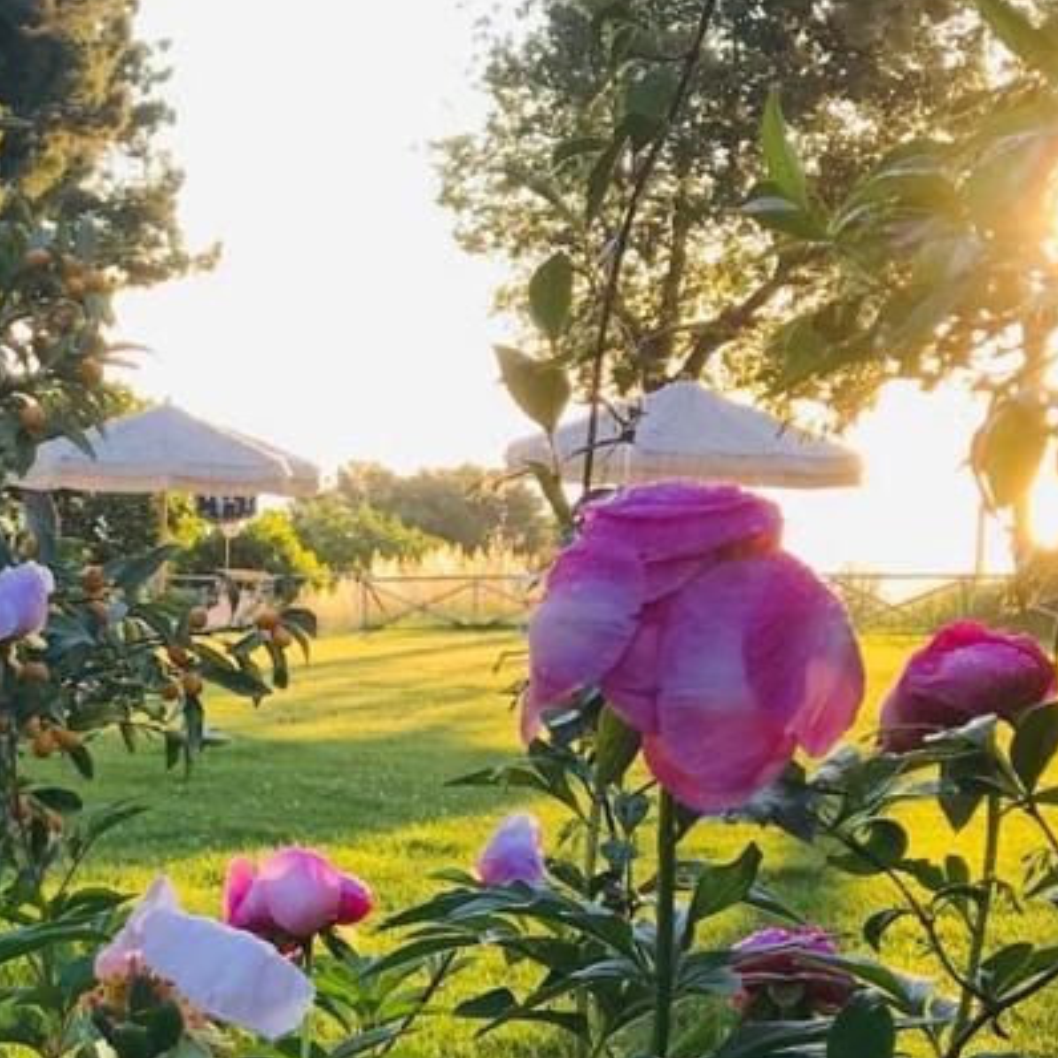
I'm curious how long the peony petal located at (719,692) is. around 9.0 centimeters
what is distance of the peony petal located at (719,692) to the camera around 119.9 centimeters
